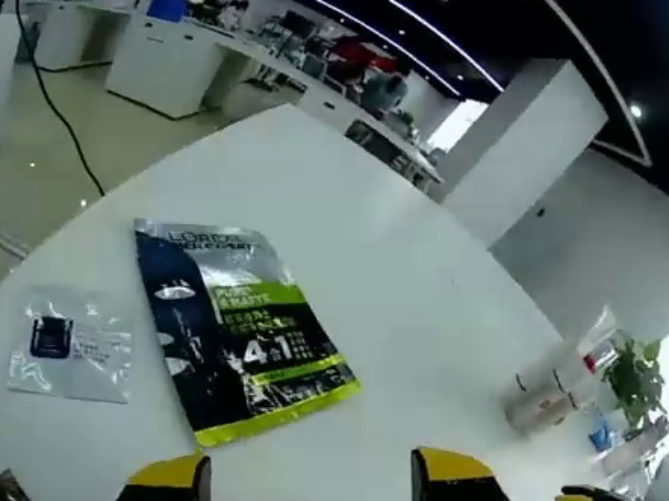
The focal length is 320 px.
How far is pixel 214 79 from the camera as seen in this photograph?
7.748 ft

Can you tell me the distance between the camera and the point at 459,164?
2.709m

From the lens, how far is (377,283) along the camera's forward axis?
13.45 inches

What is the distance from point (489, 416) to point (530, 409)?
0.218 feet

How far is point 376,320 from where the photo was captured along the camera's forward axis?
28.6 cm

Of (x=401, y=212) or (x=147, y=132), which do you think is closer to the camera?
(x=401, y=212)

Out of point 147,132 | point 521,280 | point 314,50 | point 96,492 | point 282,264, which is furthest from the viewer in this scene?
point 314,50

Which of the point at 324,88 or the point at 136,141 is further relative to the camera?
the point at 324,88

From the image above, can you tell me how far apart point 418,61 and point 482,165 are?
421.4cm

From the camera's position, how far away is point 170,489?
64 millimetres

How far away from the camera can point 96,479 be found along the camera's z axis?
0.242ft

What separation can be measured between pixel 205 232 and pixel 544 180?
3055mm

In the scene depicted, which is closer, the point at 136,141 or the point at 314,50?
the point at 136,141

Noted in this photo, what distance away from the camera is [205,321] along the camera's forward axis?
0.554 ft

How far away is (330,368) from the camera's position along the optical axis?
0.201 meters

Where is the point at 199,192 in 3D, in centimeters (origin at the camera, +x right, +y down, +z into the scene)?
(-12.0, -5.6, 26.9)

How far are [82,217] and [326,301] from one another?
0.199m

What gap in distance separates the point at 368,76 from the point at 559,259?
319.3cm

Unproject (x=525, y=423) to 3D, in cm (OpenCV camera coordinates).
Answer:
(25.0, 20.1, 30.8)

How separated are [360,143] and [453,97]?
12.835ft

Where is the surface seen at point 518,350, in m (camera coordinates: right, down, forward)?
(0.365, 0.176, 0.531)

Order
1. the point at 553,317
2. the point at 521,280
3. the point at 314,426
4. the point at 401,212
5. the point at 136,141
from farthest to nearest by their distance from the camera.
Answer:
the point at 521,280 → the point at 553,317 → the point at 136,141 → the point at 401,212 → the point at 314,426

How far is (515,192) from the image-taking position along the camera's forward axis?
8.335ft
